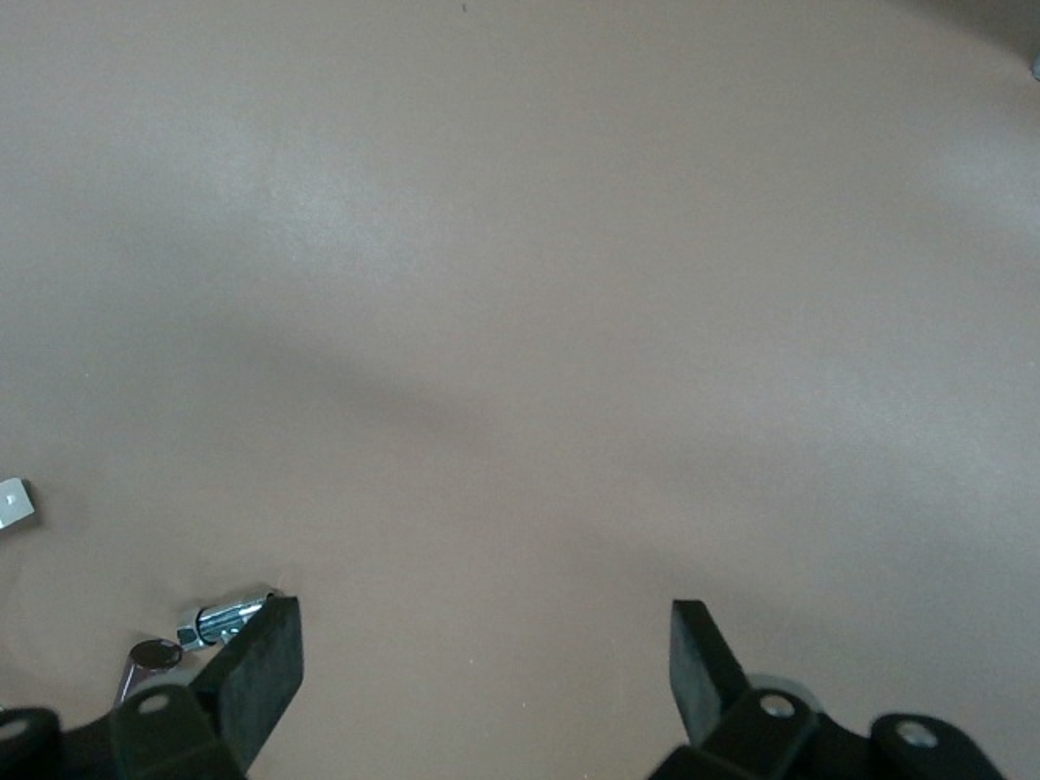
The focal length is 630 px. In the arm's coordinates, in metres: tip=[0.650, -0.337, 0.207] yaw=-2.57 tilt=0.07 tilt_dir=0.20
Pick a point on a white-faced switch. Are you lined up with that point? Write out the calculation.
White-faced switch: at (17, 507)
Spot straight below the gripper: (532, 479)
Offset right in the image ≈ -0.326 m
Offset up in the image ≈ -0.015 m
Image right, in the arm's axes = (cos(yaw), sin(yaw)) = (cos(-2.57), sin(-2.57)) = (-0.841, -0.541)
Image up, in the arm's axes = (-sin(yaw), cos(yaw)) = (0.541, -0.841)
Move = offset right × image right + offset up × image up = -0.326 × (-0.841, -0.541) + (-0.015) × (0.541, -0.841) = (0.266, 0.189) m
New position = tip + move = (0.650, -0.337) + (0.266, 0.189) = (0.916, -0.148) m
Distance to move = √(0.266² + 0.189²) = 0.326 m
Lined up (within 0.02 m)? 0.326 ≥ 0.02, so no
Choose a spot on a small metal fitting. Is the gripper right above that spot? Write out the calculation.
Small metal fitting: at (203, 626)
Spot straight below the gripper: (532, 479)
Offset right in the image ≈ -0.201 m
Offset up in the image ≈ -0.086 m
Image right, in the arm's axes = (cos(yaw), sin(yaw)) = (cos(-2.57), sin(-2.57)) = (-0.841, -0.541)
Image up, in the arm's axes = (-sin(yaw), cos(yaw)) = (0.541, -0.841)
Move = offset right × image right + offset up × image up = -0.201 × (-0.841, -0.541) + (-0.086) × (0.541, -0.841) = (0.123, 0.181) m
New position = tip + move = (0.650, -0.337) + (0.123, 0.181) = (0.773, -0.156) m
Distance to move = √(0.123² + 0.181²) = 0.219 m
Lined up (within 0.02 m)? 0.219 ≥ 0.02, so no
